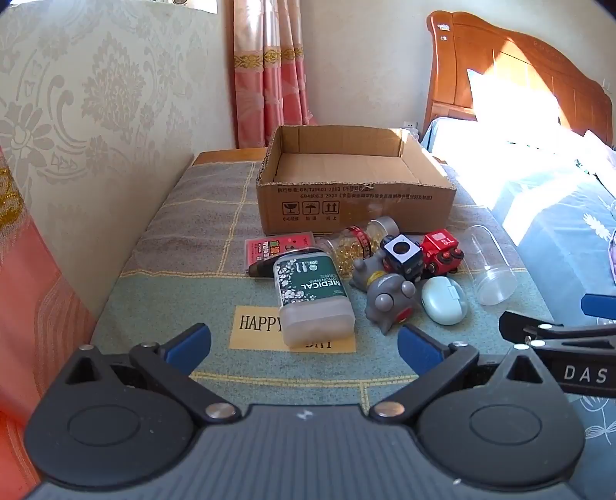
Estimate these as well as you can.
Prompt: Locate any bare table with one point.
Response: Not in frame.

Prompt: Give the pixel coordinates of any blanket.
Response: [184, 246]

Prompt: I need to know which of the spot at [322, 128] and the spot at [369, 309] is farther from the camera.
Response: spot at [322, 128]

Prompt: Locate a carton and estimate the distance from the camera (cm).
Response: [354, 184], 32.1 cm

